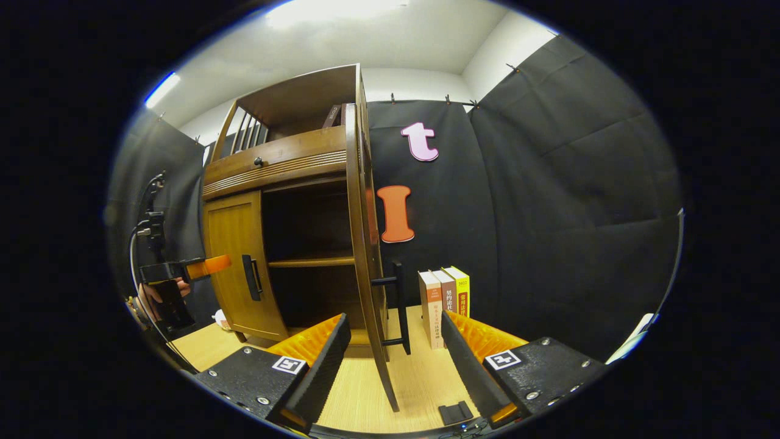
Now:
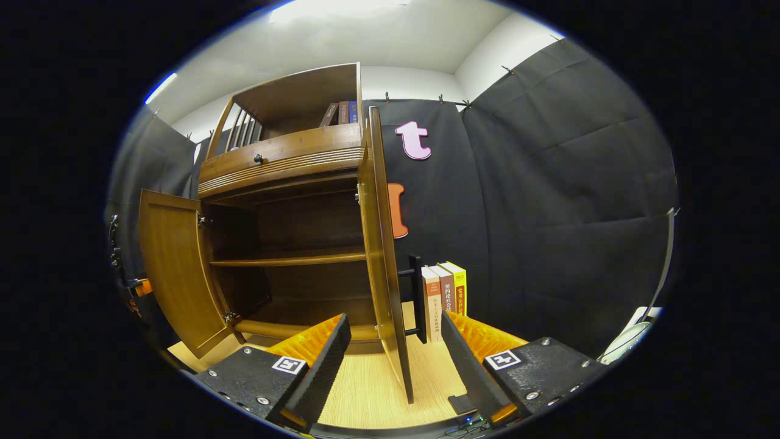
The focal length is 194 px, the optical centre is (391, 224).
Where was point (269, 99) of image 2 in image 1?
[272, 102]
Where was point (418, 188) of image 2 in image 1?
[425, 190]
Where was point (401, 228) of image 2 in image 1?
[407, 231]
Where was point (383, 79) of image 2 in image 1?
[389, 80]
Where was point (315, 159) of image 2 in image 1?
[314, 161]
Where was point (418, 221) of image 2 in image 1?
[425, 224]
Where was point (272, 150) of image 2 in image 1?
[272, 153]
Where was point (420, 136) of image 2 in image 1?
[427, 137]
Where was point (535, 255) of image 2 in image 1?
[545, 260]
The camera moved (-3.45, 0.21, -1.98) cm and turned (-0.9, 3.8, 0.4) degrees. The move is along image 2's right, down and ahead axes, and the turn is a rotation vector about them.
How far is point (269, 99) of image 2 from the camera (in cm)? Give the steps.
In image 1: (272, 102)
Lens distortion: too large to triangulate
Estimated depth: about 60.6 cm
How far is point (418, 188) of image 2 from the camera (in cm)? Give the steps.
In image 1: (425, 190)
Lens distortion: small
With the camera's turn undone = (425, 190) rotated by (0.9, -3.8, -0.4) degrees = (412, 187)
Shift in x = 412 - 418 = -6 px, too small to triangulate
Estimated depth: about 106.5 cm
